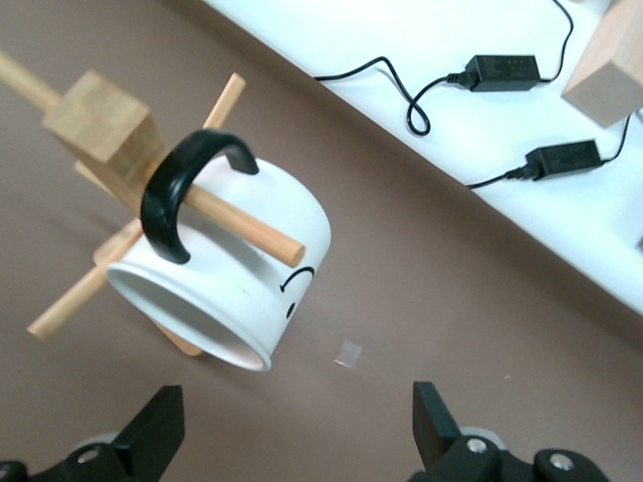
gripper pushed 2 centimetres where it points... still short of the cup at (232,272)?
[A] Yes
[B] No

[B] No

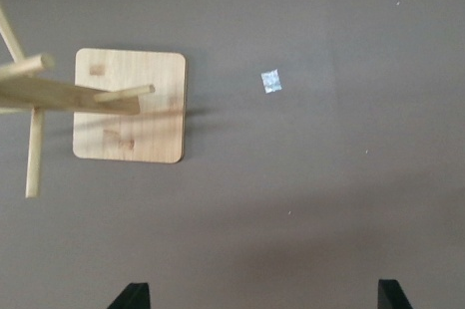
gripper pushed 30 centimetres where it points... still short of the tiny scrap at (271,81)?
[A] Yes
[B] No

[A] Yes

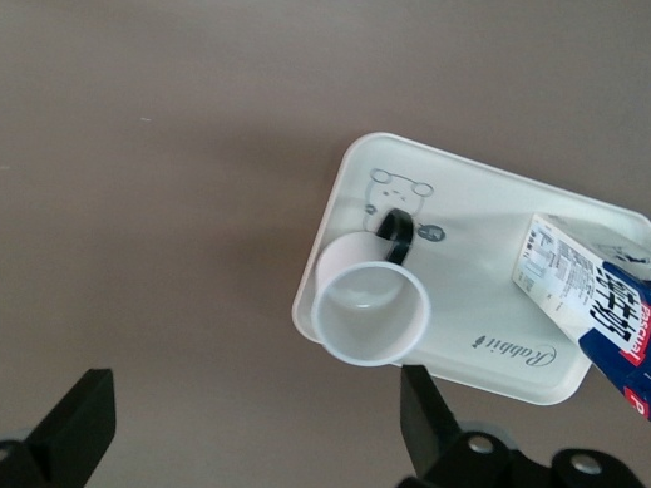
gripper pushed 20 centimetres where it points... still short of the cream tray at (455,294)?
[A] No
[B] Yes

[B] Yes

